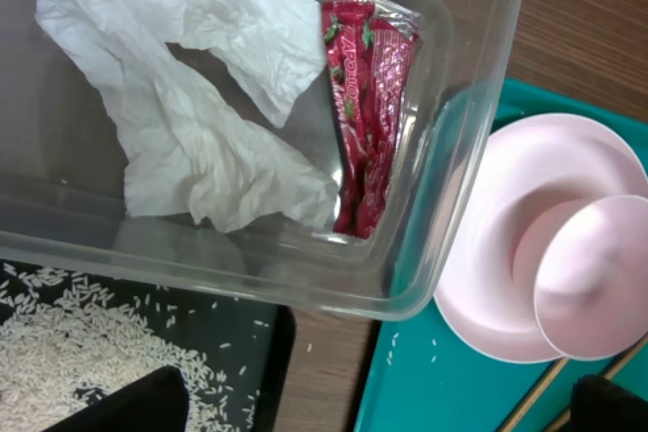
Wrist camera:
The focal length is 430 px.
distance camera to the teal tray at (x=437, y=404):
34 centimetres.
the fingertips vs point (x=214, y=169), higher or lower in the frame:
Lower.
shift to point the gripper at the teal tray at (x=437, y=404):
Right: 5 centimetres and down: 20 centimetres.
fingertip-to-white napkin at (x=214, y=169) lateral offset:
Left: 9 centimetres.
